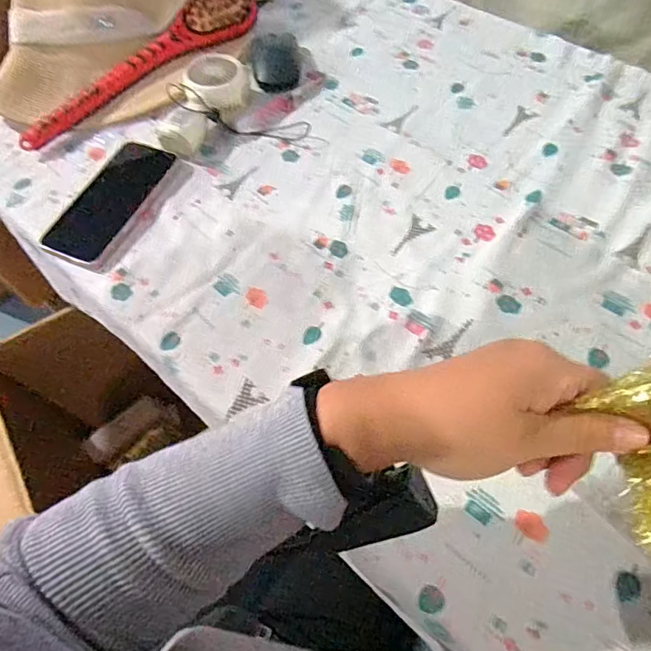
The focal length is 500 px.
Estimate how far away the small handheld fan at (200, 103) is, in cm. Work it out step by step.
Edge pixels: (158, 143), (240, 61)
True size across the line of sight ~ 12.6 cm
Size in pixels = sqrt((240 - 158)**2 + (143 - 61)**2) = 116 px
Distance from the camera = focal length * true size / size in pixels = 500 * 12.6 / 116 = 54.3 cm
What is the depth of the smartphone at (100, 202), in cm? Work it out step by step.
Edge pixels: (154, 147), (62, 257)
True size across the line of sight ~ 14.3 cm
Size in pixels = sqrt((154 - 62)**2 + (257 - 147)**2) = 143 px
Distance from the camera = focal length * true size / size in pixels = 500 * 14.3 / 143 = 50.0 cm
